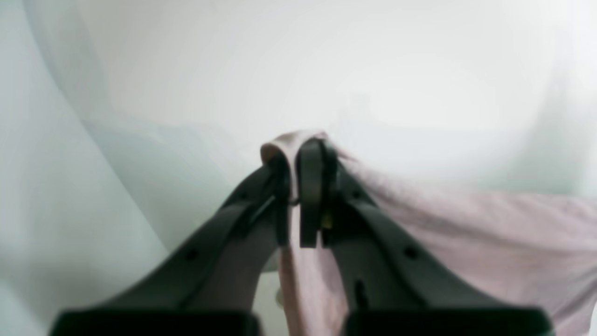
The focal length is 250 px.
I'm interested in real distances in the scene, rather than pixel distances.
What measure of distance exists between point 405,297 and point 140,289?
5.7cm

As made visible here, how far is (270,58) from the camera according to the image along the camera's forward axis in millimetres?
295

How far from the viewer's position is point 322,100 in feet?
1.021

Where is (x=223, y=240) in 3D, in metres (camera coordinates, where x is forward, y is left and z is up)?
(0.066, 0.021, -0.018)

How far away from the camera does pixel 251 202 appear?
0.083 metres

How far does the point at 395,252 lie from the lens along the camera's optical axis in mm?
63

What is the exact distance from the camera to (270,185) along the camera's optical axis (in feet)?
0.307

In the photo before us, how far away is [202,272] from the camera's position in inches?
2.26

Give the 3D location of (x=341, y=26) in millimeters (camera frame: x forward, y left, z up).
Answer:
(276, -41, 157)

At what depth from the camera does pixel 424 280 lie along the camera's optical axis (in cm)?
5.5

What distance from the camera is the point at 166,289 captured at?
0.175 ft

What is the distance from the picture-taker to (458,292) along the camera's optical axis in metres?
0.053

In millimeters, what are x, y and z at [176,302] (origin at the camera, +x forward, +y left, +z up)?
(50, 25, -26)
